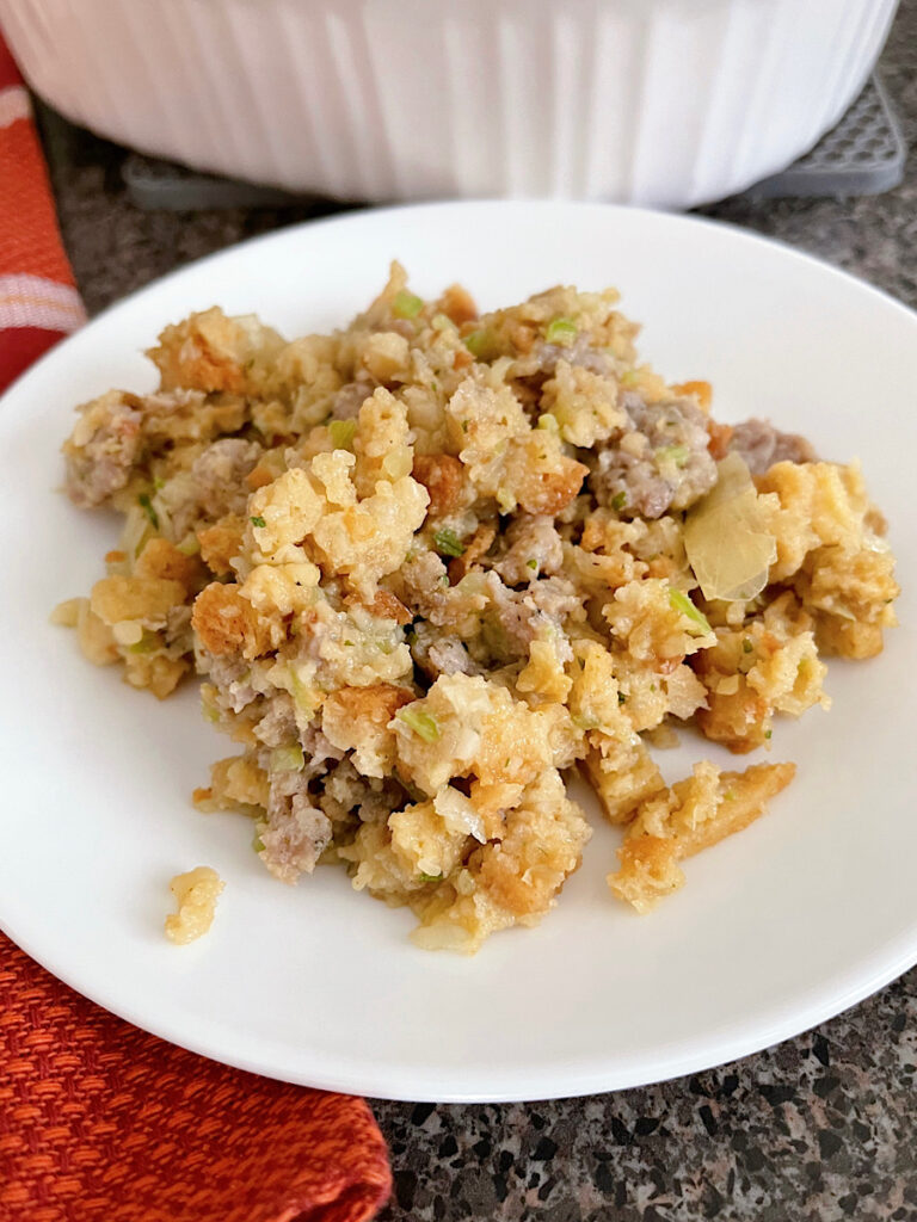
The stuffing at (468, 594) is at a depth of 32 centimeters.
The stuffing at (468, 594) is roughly 15 centimeters across.
